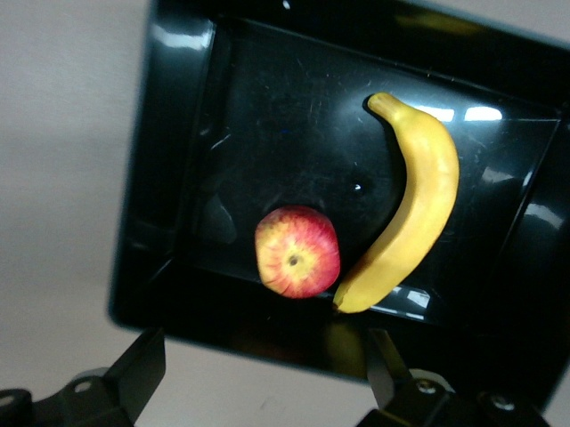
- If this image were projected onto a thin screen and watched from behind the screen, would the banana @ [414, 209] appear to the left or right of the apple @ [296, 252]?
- left
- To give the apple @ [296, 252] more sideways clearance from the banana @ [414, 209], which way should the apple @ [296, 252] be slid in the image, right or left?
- left
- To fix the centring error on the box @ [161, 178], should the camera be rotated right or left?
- left
